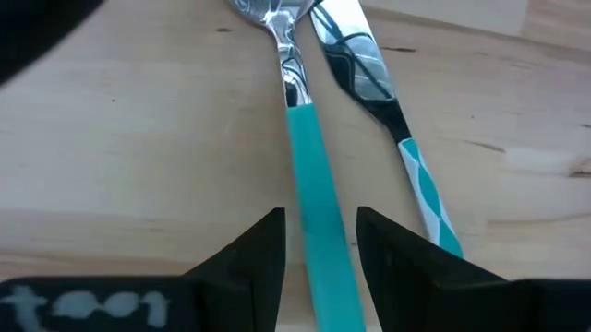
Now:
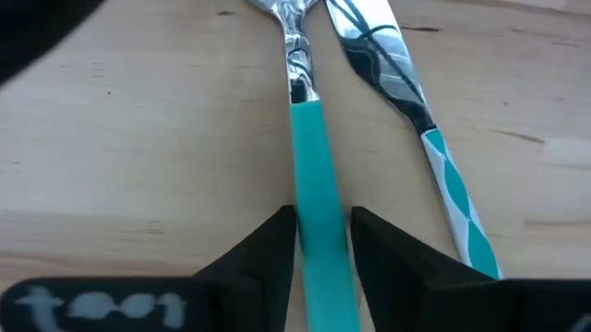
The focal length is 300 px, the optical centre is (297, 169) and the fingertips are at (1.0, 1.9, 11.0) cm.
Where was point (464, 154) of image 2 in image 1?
[435, 161]
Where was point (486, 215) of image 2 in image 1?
[455, 215]
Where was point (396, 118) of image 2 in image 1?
[375, 128]
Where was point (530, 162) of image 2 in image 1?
[493, 168]
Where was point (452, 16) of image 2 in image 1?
[426, 39]
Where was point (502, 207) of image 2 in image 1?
[469, 208]
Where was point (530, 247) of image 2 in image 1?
[493, 244]
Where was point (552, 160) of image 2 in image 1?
[512, 167]
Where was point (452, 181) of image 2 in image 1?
[425, 185]
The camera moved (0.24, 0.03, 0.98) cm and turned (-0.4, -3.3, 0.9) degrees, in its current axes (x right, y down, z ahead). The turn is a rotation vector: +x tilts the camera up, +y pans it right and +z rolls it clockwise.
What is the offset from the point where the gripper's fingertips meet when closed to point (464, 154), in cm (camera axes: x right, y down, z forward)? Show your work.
Match in image 1: (435, 161)
Lens distortion: small
Corrected for the turn = (435, 161) rotated by (0.4, 3.3, -0.9) degrees = (456, 156)
Disparity in x = 456 - 464 = -8 px, too small to triangulate
Depth ≈ 11.2 cm
Right of the camera = (x - centre x) × depth / focal length = (464 - 297) × 11.2 / 300 = 6.2 cm
Down from the camera = (y - centre y) × depth / focal length = (154 - 169) × 11.2 / 300 = -0.6 cm
Offset = (right, down, depth) - fingertips = (6.2, -0.6, 11.2) - (1.0, 1.9, 11.0) = (5.2, -2.5, 0.2) cm
Would the fingertips close on that exact spot? no
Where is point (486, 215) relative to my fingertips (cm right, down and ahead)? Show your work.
Match in image 1: (455, 215)
Lens distortion: small
Corrected for the turn = (455, 215) rotated by (0.4, 3.3, -0.9) degrees = (478, 212)
Disparity in x = 478 - 486 = -8 px, too small to triangulate
Depth ≈ 11.8 cm
Right of the camera = (x - centre x) × depth / focal length = (486 - 297) × 11.8 / 300 = 7.4 cm
Down from the camera = (y - centre y) × depth / focal length = (215 - 169) × 11.8 / 300 = 1.8 cm
Offset = (right, down, depth) - fingertips = (7.4, 1.8, 11.8) - (1.0, 1.9, 11.0) = (6.4, -0.1, 0.8) cm
Would the fingertips close on that exact spot? no
